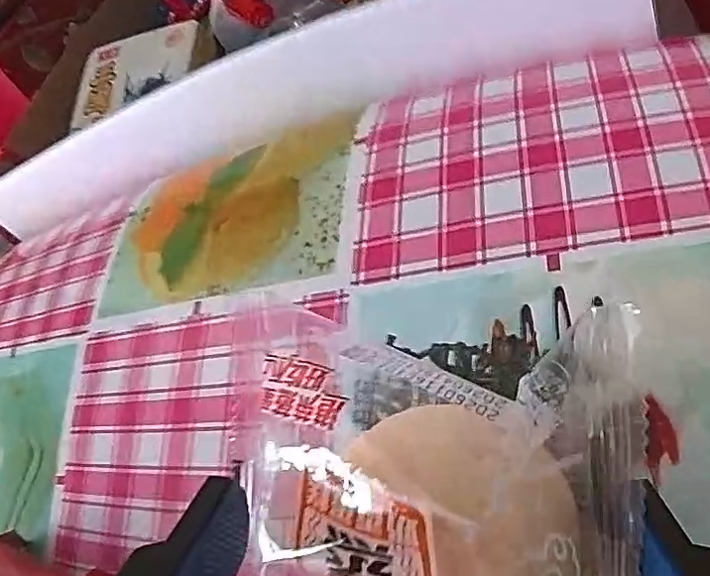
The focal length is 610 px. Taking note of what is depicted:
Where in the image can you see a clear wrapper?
(462,554)

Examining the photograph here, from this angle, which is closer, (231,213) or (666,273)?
(666,273)

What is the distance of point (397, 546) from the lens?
97 millimetres

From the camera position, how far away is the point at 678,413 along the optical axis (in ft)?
0.42

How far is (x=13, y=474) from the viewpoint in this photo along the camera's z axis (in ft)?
0.76

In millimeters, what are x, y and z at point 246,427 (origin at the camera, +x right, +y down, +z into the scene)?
(-34, 43, 183)

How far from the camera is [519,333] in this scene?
0.514 feet

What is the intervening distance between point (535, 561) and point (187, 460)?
13.0 centimetres

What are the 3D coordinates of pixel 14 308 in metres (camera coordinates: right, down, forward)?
(-0.180, 0.008, 0.286)

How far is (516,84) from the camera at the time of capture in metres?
0.20

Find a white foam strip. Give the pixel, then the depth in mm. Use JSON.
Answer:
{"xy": [311, 58], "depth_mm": 240}

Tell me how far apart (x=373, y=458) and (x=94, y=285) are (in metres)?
0.20

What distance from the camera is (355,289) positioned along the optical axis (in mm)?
188

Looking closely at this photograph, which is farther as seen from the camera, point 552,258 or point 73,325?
point 73,325

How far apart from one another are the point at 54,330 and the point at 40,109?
24.4cm

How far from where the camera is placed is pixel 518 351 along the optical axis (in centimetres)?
15.4

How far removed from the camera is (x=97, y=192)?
321 millimetres

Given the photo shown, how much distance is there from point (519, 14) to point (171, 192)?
0.17m

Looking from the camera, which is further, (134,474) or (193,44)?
(193,44)
